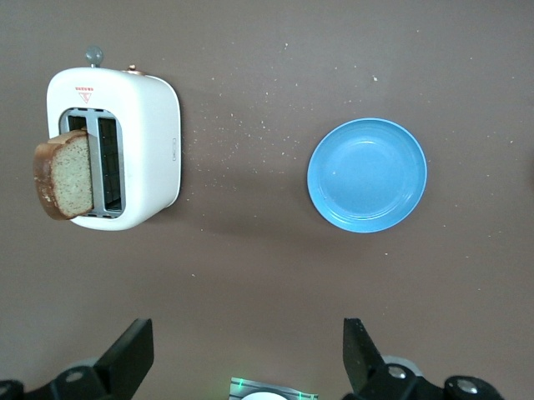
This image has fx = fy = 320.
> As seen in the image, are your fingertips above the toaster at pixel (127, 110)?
No.
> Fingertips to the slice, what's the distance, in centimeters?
Around 34.6 centimeters.
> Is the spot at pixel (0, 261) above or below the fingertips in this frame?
Above.
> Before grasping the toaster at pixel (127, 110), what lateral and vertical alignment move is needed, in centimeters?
Left: 17.3 centimeters, then up: 16.0 centimeters.
